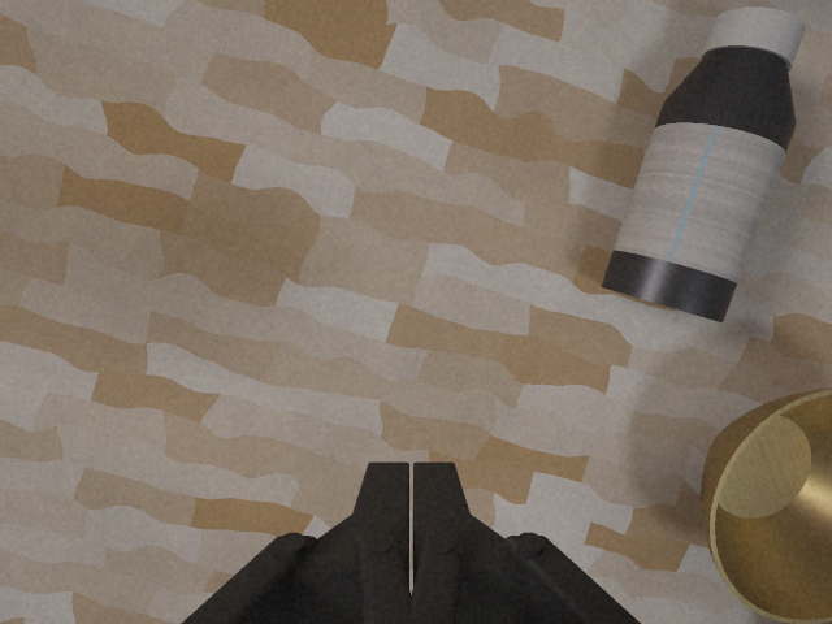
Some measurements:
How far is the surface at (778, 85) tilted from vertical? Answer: 63°
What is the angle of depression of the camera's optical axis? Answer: 78°
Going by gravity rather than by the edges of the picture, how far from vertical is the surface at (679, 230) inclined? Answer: 54°
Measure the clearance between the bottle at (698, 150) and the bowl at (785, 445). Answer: 3.7 centimetres
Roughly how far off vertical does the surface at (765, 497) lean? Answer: 90°
